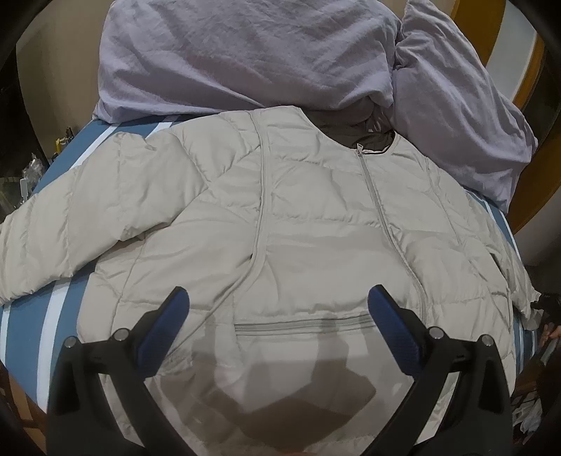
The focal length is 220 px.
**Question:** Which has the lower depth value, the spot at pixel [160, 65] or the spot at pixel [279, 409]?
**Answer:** Of the spot at pixel [160, 65] and the spot at pixel [279, 409], nearest the camera position is the spot at pixel [279, 409].

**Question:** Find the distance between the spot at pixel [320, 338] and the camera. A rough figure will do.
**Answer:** The depth at the spot at pixel [320, 338] is 13 cm.

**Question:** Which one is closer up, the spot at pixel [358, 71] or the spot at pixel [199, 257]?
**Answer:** When the spot at pixel [358, 71] and the spot at pixel [199, 257] are compared by distance to the camera, the closer is the spot at pixel [199, 257].

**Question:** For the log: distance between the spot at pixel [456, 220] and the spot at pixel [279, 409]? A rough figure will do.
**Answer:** From the spot at pixel [456, 220] to the spot at pixel [279, 409] it is 36 cm.

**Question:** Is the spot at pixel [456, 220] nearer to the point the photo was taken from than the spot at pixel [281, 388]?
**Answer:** No

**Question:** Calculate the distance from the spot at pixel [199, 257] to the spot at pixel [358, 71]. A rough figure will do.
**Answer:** The straight-line distance between the spot at pixel [199, 257] and the spot at pixel [358, 71] is 39 cm.

